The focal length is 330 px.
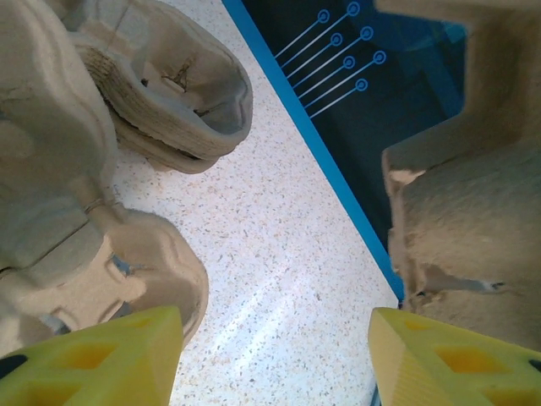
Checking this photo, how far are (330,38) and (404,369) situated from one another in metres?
0.488

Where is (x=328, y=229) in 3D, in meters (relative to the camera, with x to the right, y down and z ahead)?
(0.078, 0.037, 0.446)

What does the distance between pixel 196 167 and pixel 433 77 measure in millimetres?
353

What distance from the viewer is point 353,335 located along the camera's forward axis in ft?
1.320

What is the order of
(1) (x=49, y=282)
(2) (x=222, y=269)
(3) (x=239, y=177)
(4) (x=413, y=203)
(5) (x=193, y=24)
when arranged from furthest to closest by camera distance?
(3) (x=239, y=177) → (2) (x=222, y=269) → (5) (x=193, y=24) → (1) (x=49, y=282) → (4) (x=413, y=203)

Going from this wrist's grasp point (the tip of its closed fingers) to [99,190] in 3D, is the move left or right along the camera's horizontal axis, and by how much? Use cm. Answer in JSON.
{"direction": "left", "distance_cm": 7.9}

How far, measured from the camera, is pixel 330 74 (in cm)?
49.1

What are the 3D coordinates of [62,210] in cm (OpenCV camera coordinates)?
(-9.0, 0.3, 14.1)

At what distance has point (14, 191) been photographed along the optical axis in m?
0.145

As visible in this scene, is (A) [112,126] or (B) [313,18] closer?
(A) [112,126]

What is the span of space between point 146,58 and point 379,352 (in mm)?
250

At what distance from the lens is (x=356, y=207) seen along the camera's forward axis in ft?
1.769

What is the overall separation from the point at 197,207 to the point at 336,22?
1.119 feet

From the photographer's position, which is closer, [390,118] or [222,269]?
[222,269]

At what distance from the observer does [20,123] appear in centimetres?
13.9

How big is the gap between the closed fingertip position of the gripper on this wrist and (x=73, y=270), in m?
0.104

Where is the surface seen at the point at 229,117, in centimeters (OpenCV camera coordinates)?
(-3.1, -6.3, 24.7)

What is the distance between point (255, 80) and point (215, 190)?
0.648 ft

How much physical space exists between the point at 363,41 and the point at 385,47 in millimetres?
33

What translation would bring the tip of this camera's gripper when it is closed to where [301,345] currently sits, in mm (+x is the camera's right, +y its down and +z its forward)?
(30, 111, 241)

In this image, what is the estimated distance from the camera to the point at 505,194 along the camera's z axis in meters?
0.078

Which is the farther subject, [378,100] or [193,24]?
[378,100]

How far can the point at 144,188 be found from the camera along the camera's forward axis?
27.0cm

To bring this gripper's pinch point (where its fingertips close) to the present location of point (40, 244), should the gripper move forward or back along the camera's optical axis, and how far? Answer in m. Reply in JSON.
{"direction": "forward", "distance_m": 0.041}

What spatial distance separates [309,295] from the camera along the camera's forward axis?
370mm

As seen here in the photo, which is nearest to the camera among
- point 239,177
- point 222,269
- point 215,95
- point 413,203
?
point 413,203

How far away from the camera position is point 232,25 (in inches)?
17.76
